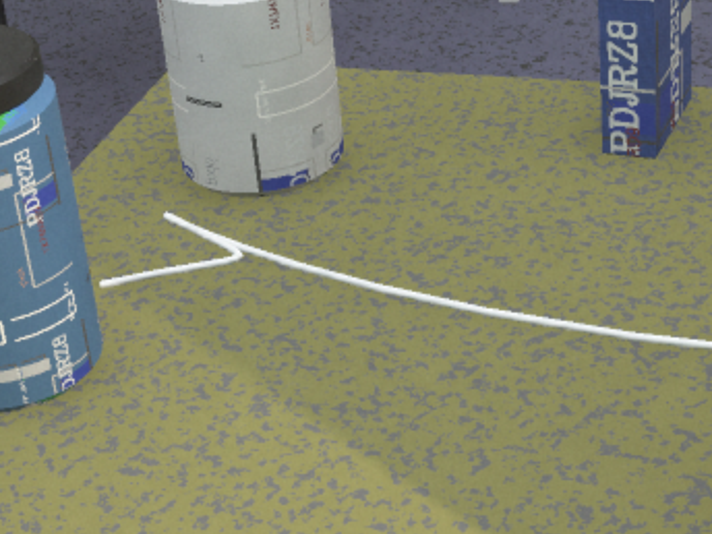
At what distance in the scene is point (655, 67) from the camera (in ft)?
2.82

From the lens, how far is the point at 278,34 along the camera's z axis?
2.765 feet

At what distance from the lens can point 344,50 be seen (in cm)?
284.5

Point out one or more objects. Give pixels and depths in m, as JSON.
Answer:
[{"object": "box", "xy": [644, 44], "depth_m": 0.856}, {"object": "jar", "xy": [249, 50], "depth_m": 0.843}]

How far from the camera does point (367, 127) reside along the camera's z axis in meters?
0.95

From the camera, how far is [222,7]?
0.83 m

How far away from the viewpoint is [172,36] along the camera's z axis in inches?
33.72

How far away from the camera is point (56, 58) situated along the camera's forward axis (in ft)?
9.59
